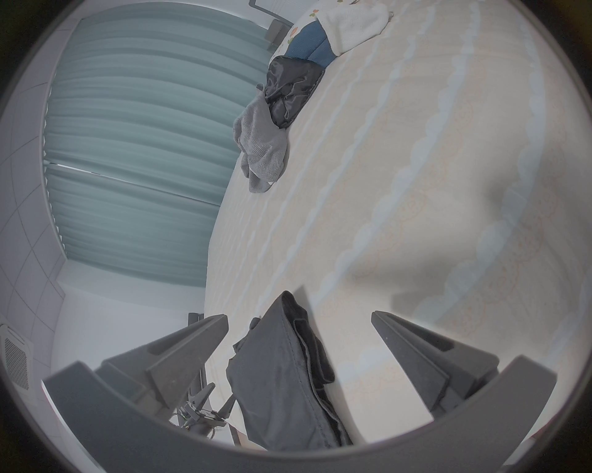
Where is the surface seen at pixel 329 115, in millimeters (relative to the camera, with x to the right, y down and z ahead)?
(51, -185, 205)

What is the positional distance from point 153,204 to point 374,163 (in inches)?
78.69

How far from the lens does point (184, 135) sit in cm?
106.1

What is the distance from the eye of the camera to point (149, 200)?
127.7 cm

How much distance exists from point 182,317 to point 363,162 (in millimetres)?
2934

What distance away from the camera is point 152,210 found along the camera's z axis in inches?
53.26

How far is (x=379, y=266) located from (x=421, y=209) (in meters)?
0.052

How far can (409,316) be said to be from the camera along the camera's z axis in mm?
85

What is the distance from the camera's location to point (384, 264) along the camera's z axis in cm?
11.0

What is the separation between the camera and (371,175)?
133mm

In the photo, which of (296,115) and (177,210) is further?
(177,210)

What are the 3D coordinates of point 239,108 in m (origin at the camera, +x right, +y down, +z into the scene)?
(-0.478, -1.089, 1.091)

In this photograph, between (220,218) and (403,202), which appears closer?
(403,202)

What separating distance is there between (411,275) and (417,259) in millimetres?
11

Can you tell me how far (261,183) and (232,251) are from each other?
0.264m

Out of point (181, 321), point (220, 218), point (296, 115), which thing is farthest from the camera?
point (181, 321)

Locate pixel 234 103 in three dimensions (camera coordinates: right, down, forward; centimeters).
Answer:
(-51.3, -111.8, 104.8)

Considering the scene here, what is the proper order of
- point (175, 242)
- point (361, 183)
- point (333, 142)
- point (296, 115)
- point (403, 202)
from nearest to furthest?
point (403, 202), point (361, 183), point (333, 142), point (296, 115), point (175, 242)

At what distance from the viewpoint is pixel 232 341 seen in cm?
37.5

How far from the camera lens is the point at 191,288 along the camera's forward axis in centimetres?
228.1

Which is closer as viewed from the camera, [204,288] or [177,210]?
[177,210]

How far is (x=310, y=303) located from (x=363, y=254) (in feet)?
0.265

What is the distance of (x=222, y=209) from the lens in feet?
3.659
